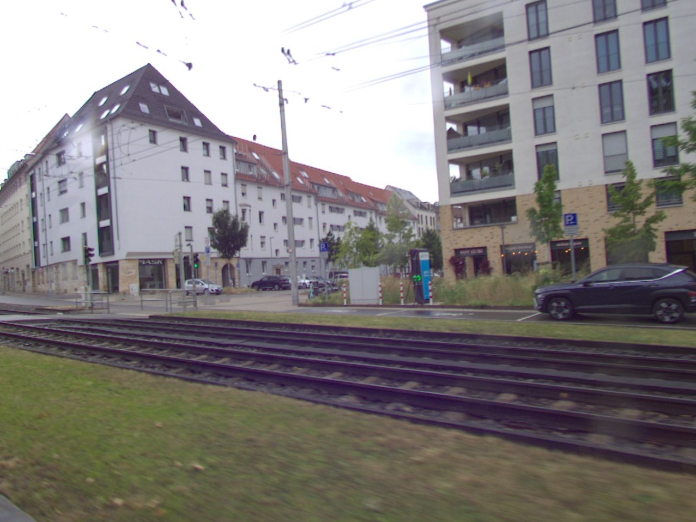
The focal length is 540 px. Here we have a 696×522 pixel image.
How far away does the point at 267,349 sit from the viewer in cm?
1142

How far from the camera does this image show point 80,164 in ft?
178

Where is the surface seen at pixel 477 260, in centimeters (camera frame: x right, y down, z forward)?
(837, 0, 3673)

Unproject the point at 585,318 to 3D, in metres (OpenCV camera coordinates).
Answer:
(6.82, 1.63, 16.65)

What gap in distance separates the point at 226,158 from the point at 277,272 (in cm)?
1597

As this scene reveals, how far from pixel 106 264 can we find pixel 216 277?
1075cm

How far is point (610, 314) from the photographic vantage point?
1620cm

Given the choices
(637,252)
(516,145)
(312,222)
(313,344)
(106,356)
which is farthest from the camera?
(312,222)

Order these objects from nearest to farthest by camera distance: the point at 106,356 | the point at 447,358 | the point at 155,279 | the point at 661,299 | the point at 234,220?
the point at 447,358 < the point at 106,356 < the point at 661,299 < the point at 155,279 < the point at 234,220

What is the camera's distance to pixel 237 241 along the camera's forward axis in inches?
1944

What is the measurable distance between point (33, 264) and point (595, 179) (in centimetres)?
6473

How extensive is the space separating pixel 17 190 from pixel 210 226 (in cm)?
3778

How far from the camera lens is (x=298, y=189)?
77.7 m

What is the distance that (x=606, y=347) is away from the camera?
10.2 metres

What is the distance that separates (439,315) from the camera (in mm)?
21816

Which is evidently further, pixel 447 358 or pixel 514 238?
pixel 514 238

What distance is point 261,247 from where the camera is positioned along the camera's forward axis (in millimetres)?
66241

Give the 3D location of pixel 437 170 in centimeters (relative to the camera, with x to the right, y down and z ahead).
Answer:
(591, -593, 3761)

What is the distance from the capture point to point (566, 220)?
768 inches

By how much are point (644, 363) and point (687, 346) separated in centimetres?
135

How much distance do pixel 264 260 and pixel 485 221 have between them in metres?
34.3

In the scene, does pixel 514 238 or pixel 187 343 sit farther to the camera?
pixel 514 238

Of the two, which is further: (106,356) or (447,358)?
(106,356)
